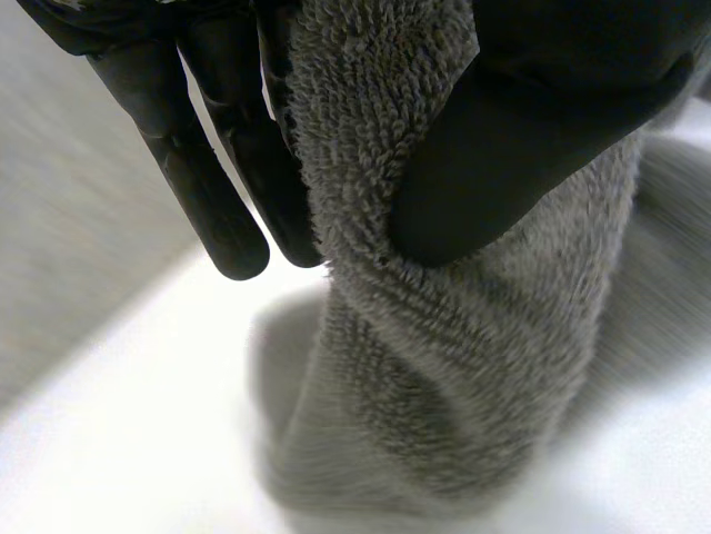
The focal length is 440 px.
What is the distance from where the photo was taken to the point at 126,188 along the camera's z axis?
52.9 cm

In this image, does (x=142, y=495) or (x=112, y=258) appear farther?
(x=112, y=258)

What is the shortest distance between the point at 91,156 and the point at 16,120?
0.242 ft

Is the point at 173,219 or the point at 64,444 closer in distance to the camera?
the point at 64,444

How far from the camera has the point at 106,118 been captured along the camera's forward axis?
0.505 meters

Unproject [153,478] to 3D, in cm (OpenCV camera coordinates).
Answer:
(-15.0, 15.4, 32.1)

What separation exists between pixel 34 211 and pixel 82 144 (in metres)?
0.092

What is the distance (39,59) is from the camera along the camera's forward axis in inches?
18.10

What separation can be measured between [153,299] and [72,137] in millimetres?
204

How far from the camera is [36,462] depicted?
382 millimetres

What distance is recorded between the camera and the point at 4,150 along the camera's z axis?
17.85 inches

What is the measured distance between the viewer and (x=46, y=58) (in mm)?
463

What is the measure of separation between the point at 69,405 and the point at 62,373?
0.081 m

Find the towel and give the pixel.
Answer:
(444,367)

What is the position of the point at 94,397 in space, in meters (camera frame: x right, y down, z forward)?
(-0.254, 0.123, 0.420)

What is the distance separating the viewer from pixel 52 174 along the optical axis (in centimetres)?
48.1

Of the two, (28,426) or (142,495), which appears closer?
(142,495)

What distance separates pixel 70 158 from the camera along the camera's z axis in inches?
19.28
